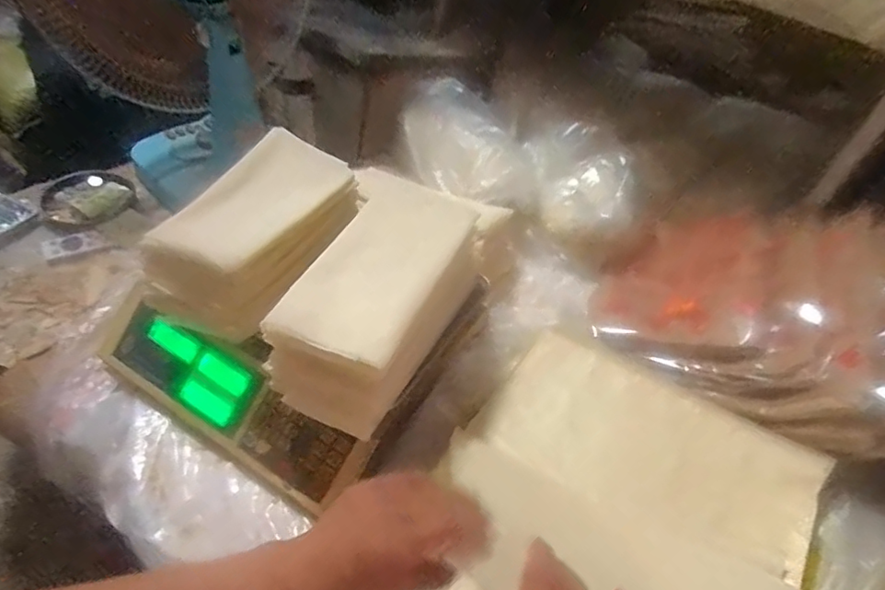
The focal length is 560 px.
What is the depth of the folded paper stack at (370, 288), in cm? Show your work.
Opposite edges: (447, 193), (308, 417)
True span ≈ 26.1 cm
Span in the image = √((447 − 308)² + (417 − 193)²) = 264 px
Distance = focal length × true span ÷ span in the image = 560 × 26.1 ÷ 264 = 55.4 cm
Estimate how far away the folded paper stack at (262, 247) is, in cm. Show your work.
Opposite edges: (315, 146), (172, 317)
True span ≈ 24.3 cm
Span in the image = √((315 − 172)² + (317 − 146)²) = 223 px
Distance = focal length × true span ÷ span in the image = 560 × 24.3 ÷ 223 = 61.0 cm
